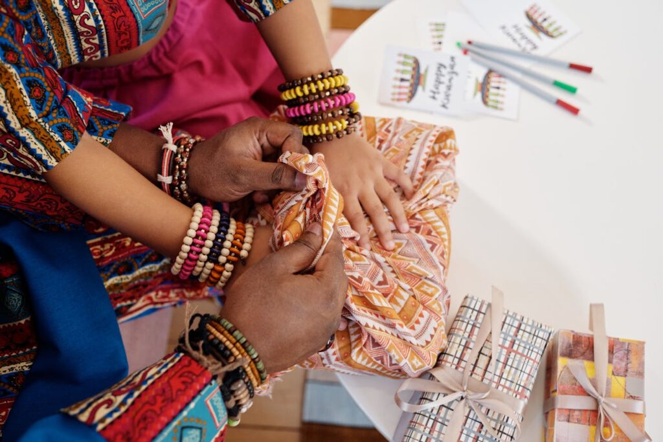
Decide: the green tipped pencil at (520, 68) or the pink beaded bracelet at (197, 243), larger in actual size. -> the green tipped pencil
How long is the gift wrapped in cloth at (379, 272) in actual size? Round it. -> 0.23 meters
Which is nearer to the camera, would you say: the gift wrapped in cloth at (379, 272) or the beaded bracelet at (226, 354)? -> the beaded bracelet
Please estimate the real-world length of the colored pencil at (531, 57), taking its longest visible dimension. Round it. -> 0.15 meters
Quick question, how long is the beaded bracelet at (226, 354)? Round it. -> 0.08 meters
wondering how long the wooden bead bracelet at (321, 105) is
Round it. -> 0.07 meters
